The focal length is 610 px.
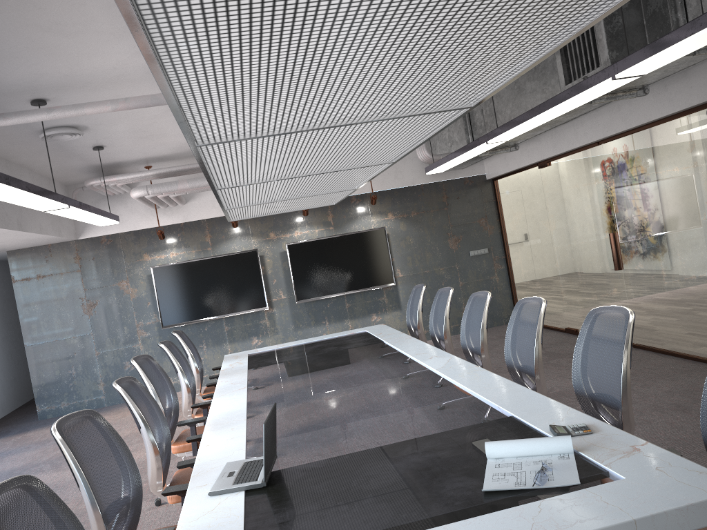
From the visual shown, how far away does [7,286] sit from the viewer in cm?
1096

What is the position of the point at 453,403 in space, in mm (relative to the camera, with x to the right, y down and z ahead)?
(575, 792, 3503)

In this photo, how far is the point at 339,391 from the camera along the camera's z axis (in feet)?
14.1

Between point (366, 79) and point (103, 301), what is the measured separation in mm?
8038

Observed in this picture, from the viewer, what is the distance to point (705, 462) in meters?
3.87

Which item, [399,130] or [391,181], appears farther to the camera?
[391,181]

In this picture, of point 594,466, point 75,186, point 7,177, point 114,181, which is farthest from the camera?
point 75,186

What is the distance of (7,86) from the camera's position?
457 centimetres

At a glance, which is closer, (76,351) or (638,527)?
(638,527)

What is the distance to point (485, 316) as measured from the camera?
4939 millimetres

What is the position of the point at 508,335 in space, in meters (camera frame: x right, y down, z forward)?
(1.12, 0.51, 4.41)

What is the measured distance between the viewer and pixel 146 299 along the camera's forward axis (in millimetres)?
9287

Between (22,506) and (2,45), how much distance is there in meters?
3.08

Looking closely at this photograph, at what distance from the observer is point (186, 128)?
2380 millimetres

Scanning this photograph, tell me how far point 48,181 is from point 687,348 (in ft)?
26.3

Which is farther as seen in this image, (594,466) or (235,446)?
(235,446)

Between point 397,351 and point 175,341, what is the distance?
5043 millimetres

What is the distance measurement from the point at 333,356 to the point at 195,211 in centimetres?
462

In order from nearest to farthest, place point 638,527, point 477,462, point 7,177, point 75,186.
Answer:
point 638,527 < point 477,462 < point 7,177 < point 75,186

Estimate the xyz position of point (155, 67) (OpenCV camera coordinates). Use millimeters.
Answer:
(-532, -528, 1641)

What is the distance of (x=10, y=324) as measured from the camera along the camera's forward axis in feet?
35.4

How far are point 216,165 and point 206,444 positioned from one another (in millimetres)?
1603

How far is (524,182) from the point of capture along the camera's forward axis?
915 cm
